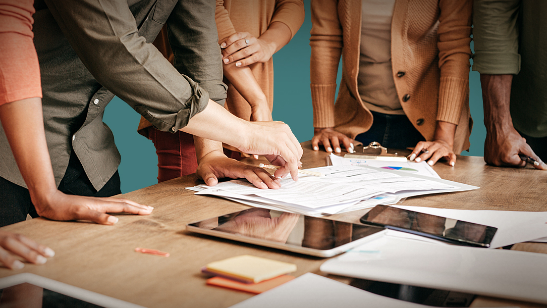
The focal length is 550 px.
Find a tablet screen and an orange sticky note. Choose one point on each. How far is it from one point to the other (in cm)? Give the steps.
Tablet screen: at (288, 228), depth ≈ 70.0 cm
Orange sticky note: at (249, 286), depth ≈ 55.2 cm
Offset in the image plane ≈ 6.4 cm
Depth offset = 70.0 − 55.2 = 14.8 cm
Total distance = √(offset in the image plane² + depth offset²) = √(6.4² + 14.8²) = 16.1 cm
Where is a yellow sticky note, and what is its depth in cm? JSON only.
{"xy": [251, 267], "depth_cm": 57.0}
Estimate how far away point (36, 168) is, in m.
0.754
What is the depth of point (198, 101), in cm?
83.1
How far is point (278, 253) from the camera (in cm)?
64.0
